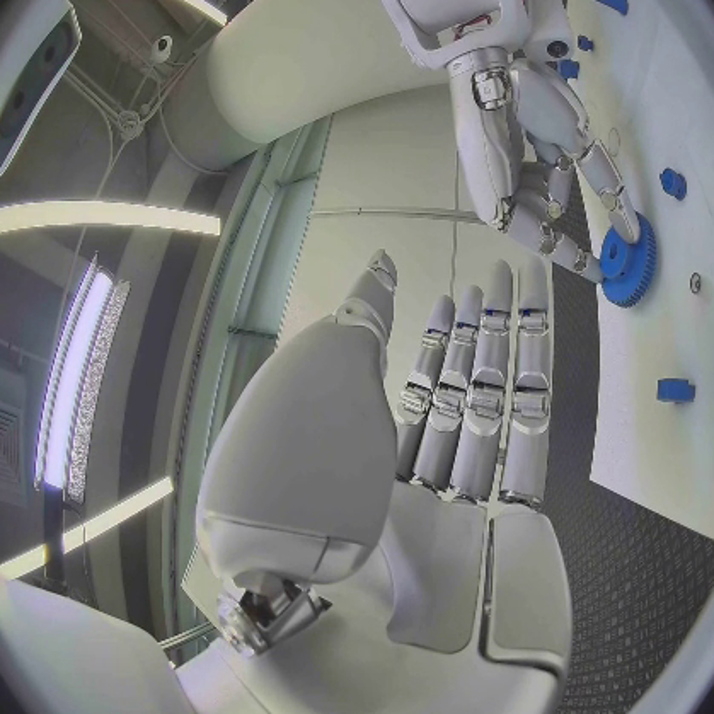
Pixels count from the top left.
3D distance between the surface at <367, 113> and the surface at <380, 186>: 0.62m.
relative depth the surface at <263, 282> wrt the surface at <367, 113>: 0.46m.
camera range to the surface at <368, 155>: 1.21m.
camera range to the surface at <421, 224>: 1.05m.
